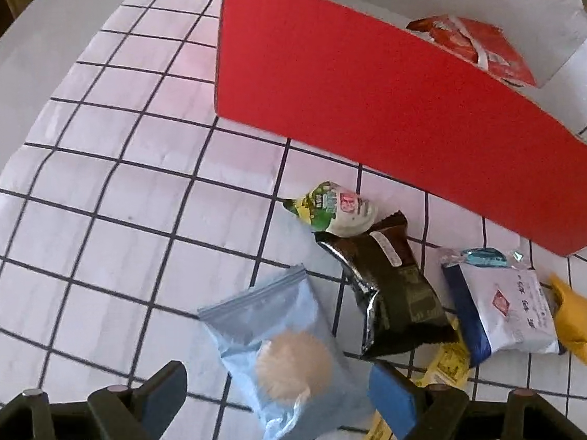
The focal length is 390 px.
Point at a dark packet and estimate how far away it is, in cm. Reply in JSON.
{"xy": [405, 316], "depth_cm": 17.5}
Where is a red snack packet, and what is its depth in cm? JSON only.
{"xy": [480, 42], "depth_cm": 23.7}
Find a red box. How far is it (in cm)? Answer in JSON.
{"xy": [555, 162], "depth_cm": 15.6}
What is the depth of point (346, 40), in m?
0.142
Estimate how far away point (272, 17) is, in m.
0.141
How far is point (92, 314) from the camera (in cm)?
17.8
